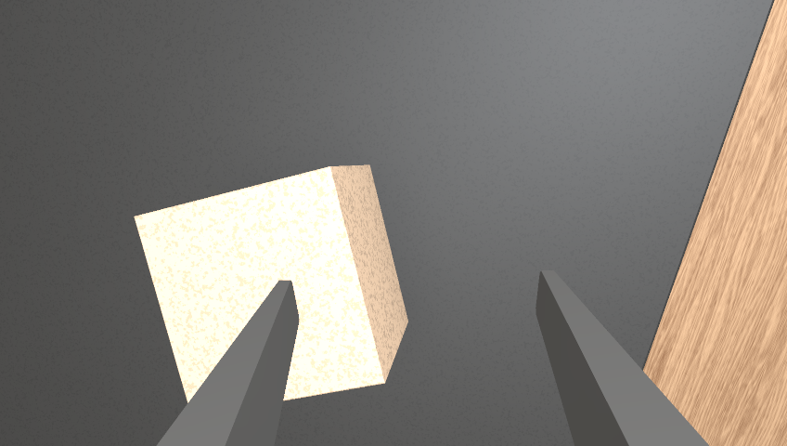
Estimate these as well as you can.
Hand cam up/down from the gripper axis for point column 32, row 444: Down
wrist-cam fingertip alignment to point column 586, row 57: Right: 10.9 centimeters, up: 1.4 centimeters
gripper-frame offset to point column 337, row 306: Left: 3.4 centimeters, down: 7.6 centimeters, forward: 8.6 centimeters
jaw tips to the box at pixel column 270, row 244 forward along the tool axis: 10.2 centimeters
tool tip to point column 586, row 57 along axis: 21.3 centimeters
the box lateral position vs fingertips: Left: 6.7 centimeters
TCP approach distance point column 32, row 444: 14.8 centimeters
